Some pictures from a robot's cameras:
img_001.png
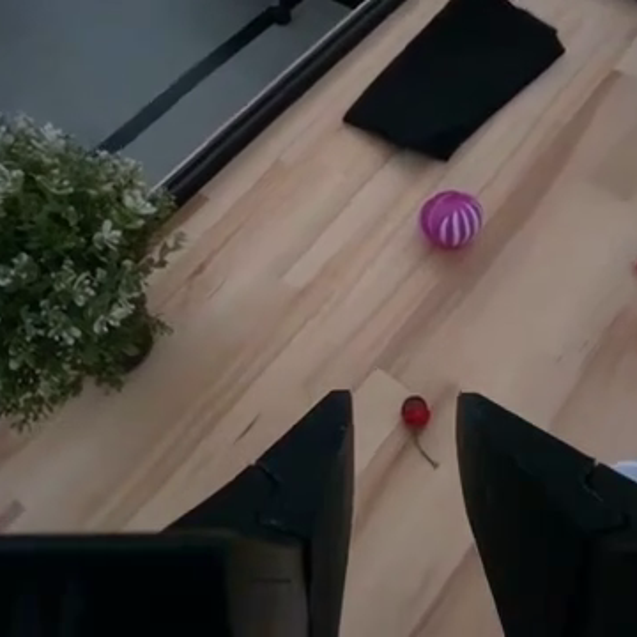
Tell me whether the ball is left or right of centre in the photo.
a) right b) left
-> a
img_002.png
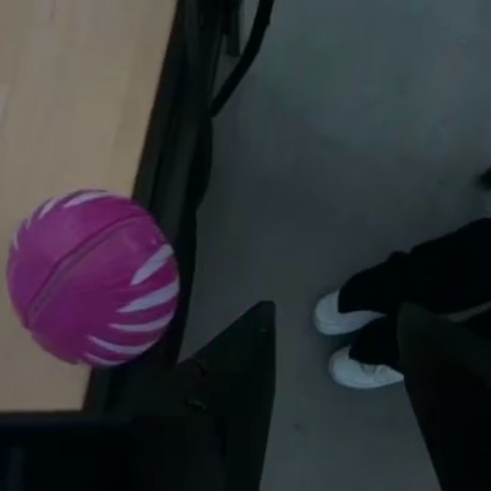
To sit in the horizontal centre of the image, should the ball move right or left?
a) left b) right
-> b
